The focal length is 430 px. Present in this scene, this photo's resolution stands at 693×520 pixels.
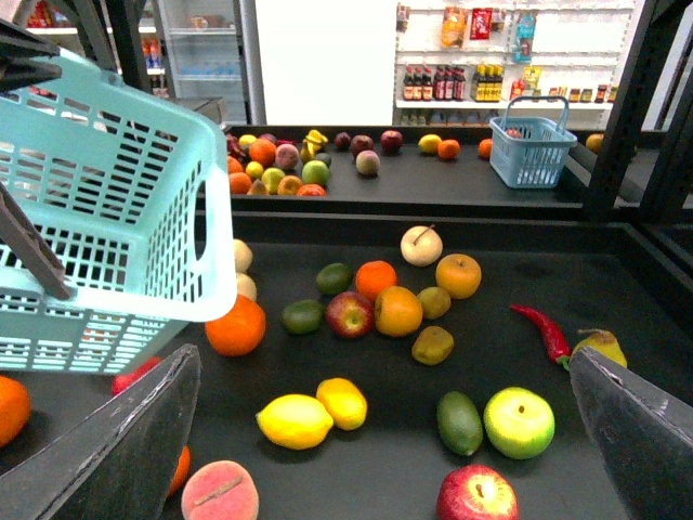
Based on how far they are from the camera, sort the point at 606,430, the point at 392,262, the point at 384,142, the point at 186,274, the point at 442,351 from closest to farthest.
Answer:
the point at 606,430
the point at 186,274
the point at 442,351
the point at 392,262
the point at 384,142

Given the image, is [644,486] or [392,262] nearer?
[644,486]

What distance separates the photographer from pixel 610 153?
880 mm

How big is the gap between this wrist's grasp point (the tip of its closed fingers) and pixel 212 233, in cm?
36.3

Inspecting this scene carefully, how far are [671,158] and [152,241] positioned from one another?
1008 millimetres

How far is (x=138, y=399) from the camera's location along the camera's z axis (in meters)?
0.079

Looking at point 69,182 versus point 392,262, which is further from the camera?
point 392,262

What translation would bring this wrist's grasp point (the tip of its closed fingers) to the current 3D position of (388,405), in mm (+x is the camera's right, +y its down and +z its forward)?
(52, 181, 523)

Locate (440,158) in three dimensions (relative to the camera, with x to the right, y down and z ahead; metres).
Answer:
(0.330, -0.377, 1.524)

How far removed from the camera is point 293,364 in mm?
699

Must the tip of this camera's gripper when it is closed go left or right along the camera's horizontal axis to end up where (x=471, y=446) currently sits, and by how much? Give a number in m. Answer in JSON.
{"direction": "right", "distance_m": 0.146}

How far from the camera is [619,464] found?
0.085 metres

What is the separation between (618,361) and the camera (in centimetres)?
60.3

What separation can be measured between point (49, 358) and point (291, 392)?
326mm

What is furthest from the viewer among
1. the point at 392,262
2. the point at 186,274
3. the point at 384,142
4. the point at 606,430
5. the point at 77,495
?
the point at 384,142

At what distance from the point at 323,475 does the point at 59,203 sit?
1.591 feet

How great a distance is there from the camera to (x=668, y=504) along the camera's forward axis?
0.243ft

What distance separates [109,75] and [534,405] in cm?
63.1

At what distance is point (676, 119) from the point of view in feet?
2.836

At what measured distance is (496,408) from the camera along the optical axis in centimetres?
54.8

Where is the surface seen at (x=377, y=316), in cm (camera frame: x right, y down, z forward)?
(5.2, 8.8, 73.6)

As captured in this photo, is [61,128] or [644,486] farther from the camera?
[61,128]

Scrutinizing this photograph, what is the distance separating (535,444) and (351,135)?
1396 mm

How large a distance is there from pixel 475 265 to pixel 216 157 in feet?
1.759

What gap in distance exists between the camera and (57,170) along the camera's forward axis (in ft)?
1.747

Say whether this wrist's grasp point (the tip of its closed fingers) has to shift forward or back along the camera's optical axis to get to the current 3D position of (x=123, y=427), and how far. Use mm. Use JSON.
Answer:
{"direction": "back", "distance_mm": 28}

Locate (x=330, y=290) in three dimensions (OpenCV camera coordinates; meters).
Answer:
(-0.031, 0.050, 0.839)
